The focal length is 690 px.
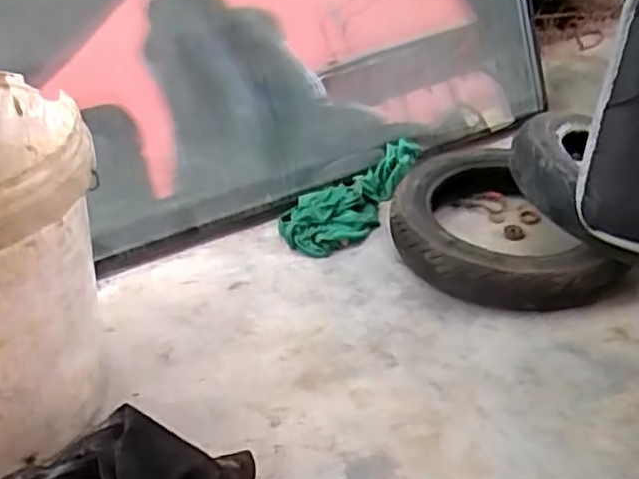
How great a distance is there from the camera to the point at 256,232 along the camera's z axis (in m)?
1.123

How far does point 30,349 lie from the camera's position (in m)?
0.678

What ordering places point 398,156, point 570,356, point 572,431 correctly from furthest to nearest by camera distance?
point 398,156
point 570,356
point 572,431

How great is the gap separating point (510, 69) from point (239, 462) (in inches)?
39.11

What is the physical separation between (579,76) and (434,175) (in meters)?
0.757

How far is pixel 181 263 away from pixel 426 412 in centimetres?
45.1

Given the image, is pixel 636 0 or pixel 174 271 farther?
pixel 174 271

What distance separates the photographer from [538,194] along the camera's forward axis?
983 millimetres

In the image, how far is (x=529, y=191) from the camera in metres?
0.994

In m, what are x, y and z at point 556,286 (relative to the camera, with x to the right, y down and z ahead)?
(0.314, 0.062, 0.916)

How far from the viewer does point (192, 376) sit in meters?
0.883

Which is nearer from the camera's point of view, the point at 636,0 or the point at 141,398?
the point at 636,0

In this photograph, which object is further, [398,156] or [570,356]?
[398,156]

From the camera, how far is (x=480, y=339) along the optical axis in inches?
36.38

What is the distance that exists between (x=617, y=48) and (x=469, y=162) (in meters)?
0.483

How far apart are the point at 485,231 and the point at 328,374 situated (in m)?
0.414

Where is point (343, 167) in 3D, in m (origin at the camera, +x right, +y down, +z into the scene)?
(0.042, -0.127, 1.223)

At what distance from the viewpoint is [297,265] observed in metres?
1.063

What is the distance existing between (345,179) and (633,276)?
472mm

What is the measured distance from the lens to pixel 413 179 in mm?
1122

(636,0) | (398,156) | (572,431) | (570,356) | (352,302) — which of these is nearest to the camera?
(636,0)

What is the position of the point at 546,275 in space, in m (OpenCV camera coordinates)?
(0.302, 0.048, 0.920)

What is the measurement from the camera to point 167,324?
95.3cm
